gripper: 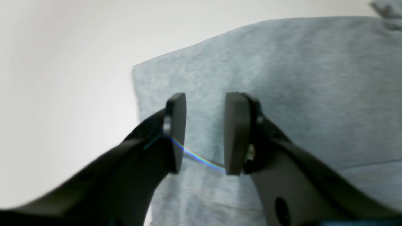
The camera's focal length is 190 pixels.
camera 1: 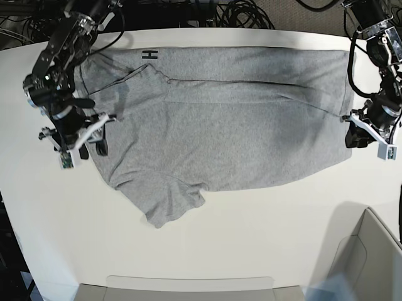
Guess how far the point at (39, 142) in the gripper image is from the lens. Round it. About 23 cm.
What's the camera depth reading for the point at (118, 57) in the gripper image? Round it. About 25 cm.
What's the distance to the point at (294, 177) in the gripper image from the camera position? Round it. About 6 cm.
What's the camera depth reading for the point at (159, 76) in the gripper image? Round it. About 24 cm.
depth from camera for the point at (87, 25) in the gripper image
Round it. About 26 cm.
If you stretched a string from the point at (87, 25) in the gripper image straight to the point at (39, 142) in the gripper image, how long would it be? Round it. About 16 cm.
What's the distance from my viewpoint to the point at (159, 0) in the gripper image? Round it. About 27 cm.
